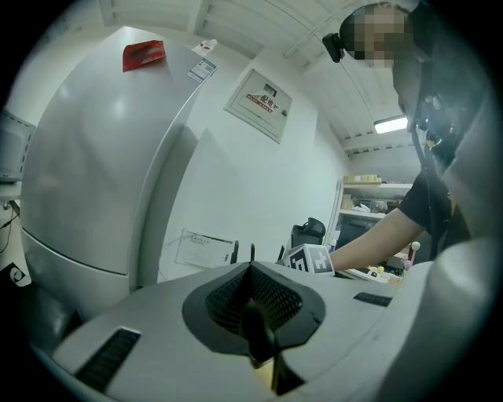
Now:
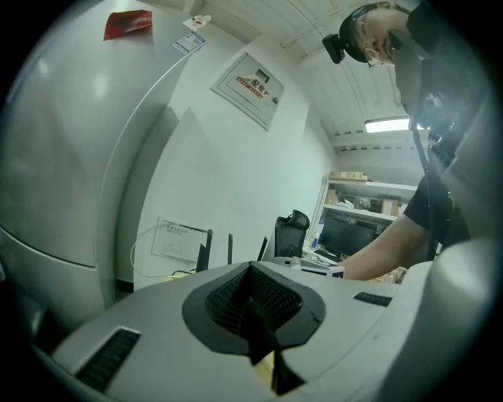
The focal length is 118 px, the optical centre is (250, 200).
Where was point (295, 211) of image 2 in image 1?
[310, 219]
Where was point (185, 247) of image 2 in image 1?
[208, 256]
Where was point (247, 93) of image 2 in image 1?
[258, 109]
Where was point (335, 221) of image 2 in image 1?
[352, 227]
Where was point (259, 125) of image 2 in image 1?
[271, 138]
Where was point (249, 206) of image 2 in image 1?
[266, 216]
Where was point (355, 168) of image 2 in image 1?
[369, 170]
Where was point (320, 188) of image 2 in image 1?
[334, 193]
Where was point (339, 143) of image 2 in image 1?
[351, 146]
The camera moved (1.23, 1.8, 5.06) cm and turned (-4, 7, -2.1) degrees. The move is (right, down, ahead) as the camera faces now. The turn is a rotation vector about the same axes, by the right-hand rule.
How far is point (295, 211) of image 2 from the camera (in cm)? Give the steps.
Match in image 1: (310, 219)
Lens distortion: small
With the camera's turn undone = (310, 219) rotated by (4, -7, 2.1) degrees = (292, 212)
Shift in x = 292 - 295 = -3 px, too small to triangulate
Depth: about 105.4 cm
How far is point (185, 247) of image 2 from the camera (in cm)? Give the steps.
Match in image 1: (208, 256)
Lens distortion: too large to triangulate
Depth: about 58.6 cm
